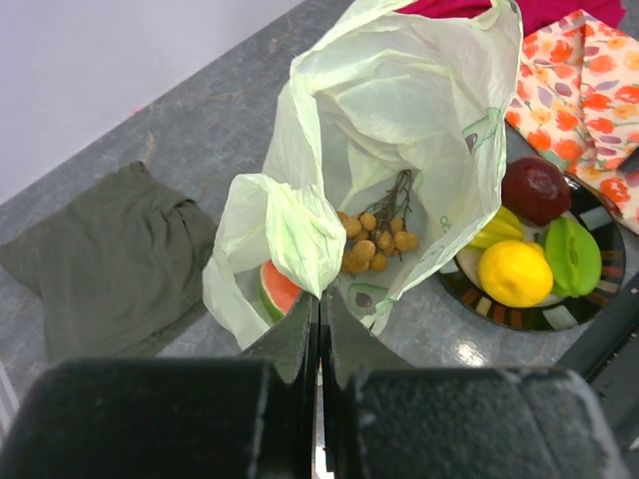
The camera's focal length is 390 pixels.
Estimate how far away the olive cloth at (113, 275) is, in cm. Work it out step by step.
Actual span ≈ 24.5 cm
Opposite edges: (44, 322), (206, 215)
Apparent span = √((206 - 44)² + (322 - 215)²) = 194 px
Distance = focal length × actual span / apparent span = 390 × 24.5 / 194 = 49.3 cm
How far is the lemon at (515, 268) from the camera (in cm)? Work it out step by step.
Actual span ≈ 7.3 cm
Opposite edges: (515, 240), (515, 306)
Apparent span = 306 - 240 = 66 px
Distance = focal length × actual span / apparent span = 390 × 7.3 / 66 = 43.1 cm
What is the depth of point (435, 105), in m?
0.394
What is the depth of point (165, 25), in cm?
60.8
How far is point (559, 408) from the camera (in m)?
0.031
